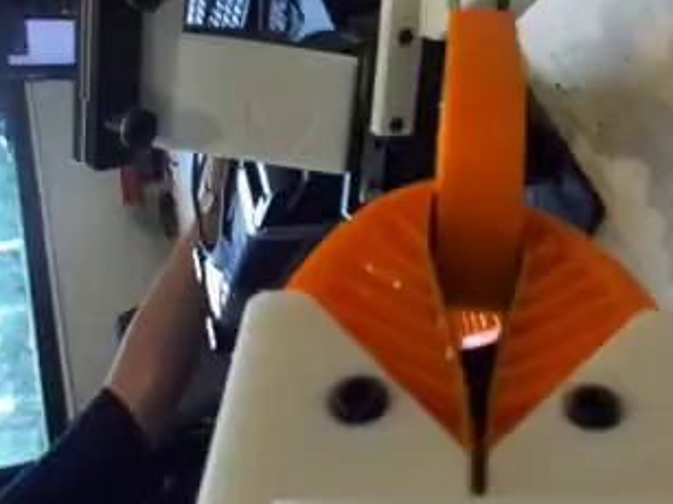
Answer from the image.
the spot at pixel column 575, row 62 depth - 51.9 cm
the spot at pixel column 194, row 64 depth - 38.4 cm
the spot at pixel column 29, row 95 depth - 286.4 cm
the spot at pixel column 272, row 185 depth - 50.6 cm
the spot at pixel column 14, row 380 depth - 260.5 cm
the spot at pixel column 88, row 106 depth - 37.9 cm
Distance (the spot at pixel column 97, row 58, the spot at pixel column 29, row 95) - 269.4 cm
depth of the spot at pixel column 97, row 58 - 37.1 cm
